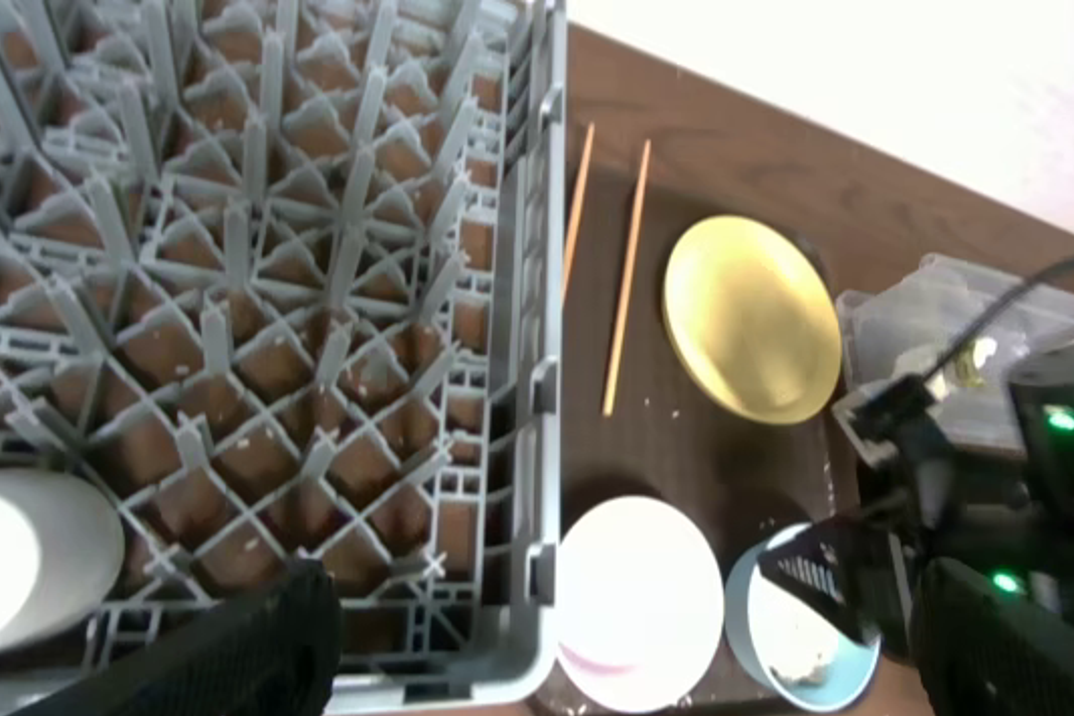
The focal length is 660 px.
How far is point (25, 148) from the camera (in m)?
0.336
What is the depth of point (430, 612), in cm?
36.1
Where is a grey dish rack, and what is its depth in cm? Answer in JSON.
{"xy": [264, 180], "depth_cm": 37.9}
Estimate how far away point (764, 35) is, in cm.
60.5
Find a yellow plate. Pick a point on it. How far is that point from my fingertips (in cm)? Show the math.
Where the fingertips would meet: pixel (610, 595), depth ≈ 9.5 cm
Yellow plate: pixel (754, 331), depth ≈ 55.9 cm
Ahead = object depth - fingertip depth = 55.9 - 9.5 = 46.4 cm
Right of the fingertips ≈ 11.8 cm
Down from the fingertips ≈ -6.1 cm
Total distance = sqrt(ahead^2 + right^2 + down^2) = sqrt(46.4^2 + 11.8^2 + (-6.1)^2) = 48.3 cm
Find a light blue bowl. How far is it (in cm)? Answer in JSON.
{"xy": [851, 668], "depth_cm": 46.7}
